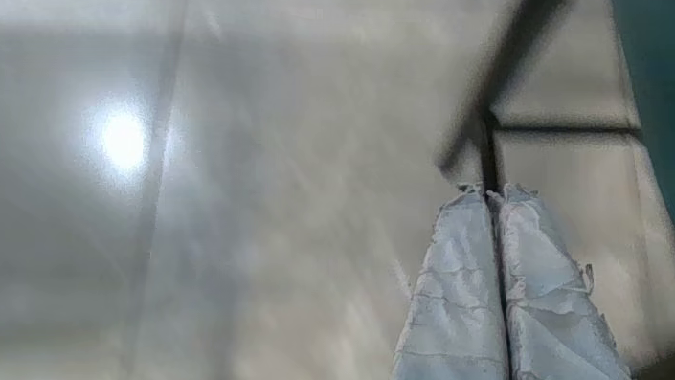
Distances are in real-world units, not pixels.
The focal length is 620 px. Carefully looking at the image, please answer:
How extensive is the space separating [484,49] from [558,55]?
109mm

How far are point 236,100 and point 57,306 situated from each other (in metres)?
0.33

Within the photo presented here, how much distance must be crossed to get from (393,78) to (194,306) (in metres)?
0.40

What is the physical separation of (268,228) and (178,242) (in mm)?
107

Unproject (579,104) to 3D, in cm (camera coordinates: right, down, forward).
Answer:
(34.0, -12.2, 85.1)

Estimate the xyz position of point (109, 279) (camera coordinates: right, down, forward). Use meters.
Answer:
(-0.263, 0.107, 0.771)

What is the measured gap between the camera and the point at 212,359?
2.394 ft

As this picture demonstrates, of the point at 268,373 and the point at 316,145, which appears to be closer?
the point at 268,373

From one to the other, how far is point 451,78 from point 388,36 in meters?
0.11

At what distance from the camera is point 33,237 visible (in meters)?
0.79

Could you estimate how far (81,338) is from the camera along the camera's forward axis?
74.5 cm

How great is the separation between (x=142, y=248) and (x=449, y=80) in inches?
17.88

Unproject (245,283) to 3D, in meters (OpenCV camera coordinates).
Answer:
(-0.107, 0.113, 0.763)

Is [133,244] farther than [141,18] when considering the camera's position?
No

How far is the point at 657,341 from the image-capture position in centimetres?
71.2

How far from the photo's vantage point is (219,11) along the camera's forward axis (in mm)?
919

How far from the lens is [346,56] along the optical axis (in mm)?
888

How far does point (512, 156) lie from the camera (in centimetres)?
81.9

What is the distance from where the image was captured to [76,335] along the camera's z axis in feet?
2.45

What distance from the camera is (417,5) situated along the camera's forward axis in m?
0.92
